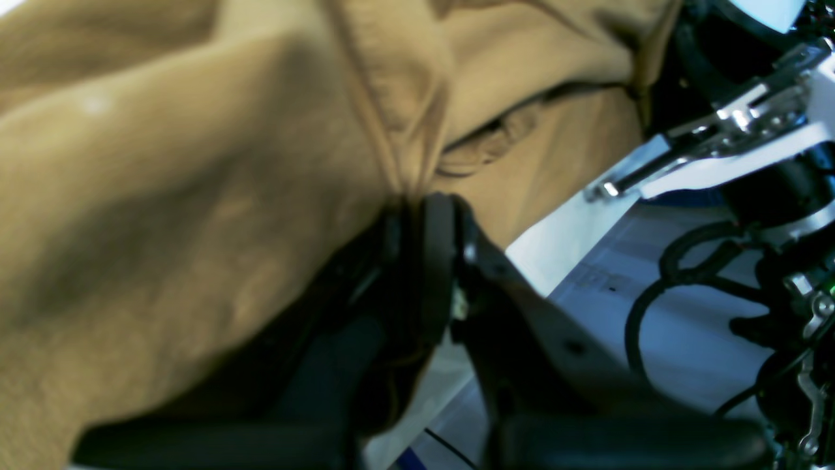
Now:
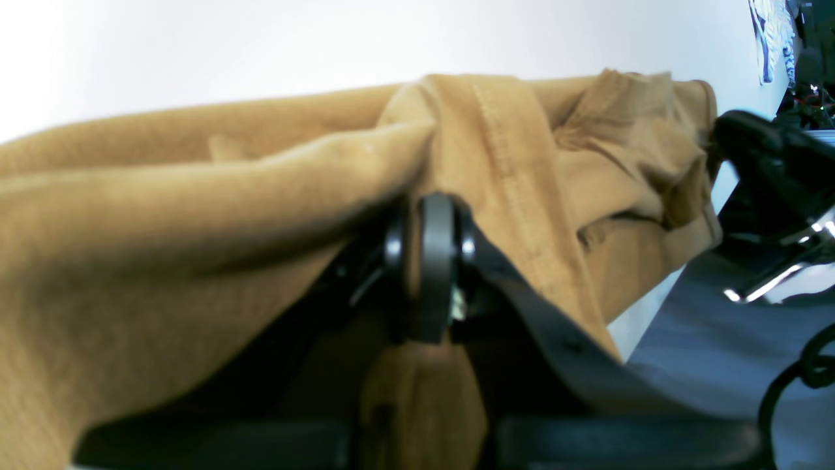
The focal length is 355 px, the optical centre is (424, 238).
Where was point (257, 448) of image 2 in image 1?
on the gripper
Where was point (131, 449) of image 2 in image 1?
on the gripper
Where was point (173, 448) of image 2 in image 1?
on the gripper
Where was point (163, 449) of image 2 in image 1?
on the gripper
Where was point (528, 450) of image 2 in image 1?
on the gripper
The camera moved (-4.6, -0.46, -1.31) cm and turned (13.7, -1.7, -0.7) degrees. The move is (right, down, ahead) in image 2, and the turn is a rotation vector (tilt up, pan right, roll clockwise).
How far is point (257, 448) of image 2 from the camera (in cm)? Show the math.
Match in image 1: it moves with the camera, so can't triangulate
Estimated depth ~ 3.8 cm
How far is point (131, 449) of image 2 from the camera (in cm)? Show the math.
Match in image 1: it moves with the camera, so can't triangulate
Estimated depth ~ 3.7 cm
